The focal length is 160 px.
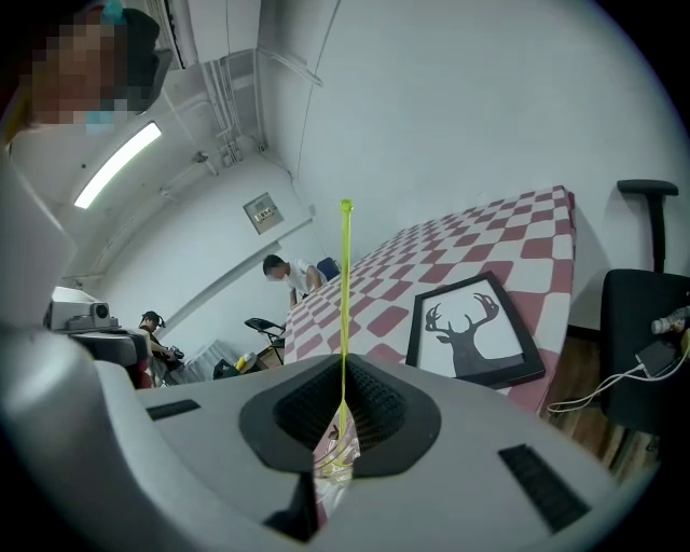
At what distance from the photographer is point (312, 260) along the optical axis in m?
2.745

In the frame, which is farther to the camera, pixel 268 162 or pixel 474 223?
pixel 268 162

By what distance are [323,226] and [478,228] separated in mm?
2319

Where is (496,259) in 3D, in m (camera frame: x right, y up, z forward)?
(0.314, 0.031, 0.264)

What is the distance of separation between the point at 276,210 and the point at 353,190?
1633 mm

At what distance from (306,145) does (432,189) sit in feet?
4.817

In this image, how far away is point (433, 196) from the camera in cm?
79.6

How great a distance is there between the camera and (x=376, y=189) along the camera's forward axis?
44.72 inches

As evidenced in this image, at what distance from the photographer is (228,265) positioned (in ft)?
7.387

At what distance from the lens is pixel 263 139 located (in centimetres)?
207.9

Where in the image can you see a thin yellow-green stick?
[346,312]

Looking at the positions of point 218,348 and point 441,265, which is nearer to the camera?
point 441,265

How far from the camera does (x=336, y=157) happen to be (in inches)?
49.34

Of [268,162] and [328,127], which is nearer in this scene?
[328,127]

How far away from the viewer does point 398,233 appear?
3.804ft

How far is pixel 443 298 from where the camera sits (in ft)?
0.874

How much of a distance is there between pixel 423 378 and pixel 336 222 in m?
2.139

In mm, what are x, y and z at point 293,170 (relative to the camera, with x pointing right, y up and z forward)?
(-774, 1576, 2176)
